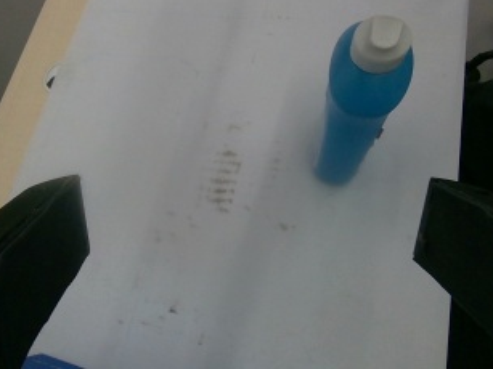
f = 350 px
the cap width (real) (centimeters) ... 3
